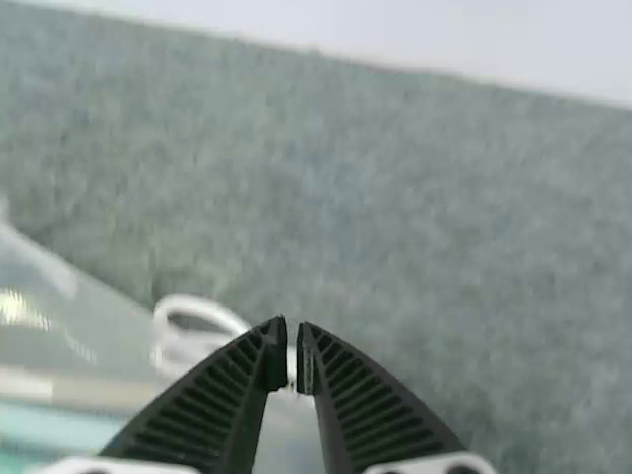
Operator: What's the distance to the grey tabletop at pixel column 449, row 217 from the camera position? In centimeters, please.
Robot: Looks like 26.2 cm.
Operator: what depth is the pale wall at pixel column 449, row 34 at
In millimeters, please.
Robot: About 365 mm from the camera.
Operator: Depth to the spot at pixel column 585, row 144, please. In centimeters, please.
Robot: Roughly 32.1 cm from the viewpoint.
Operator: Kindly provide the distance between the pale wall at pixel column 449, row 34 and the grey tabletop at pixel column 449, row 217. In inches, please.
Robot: Best guess: 7.3 in.
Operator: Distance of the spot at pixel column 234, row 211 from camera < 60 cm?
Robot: Yes.
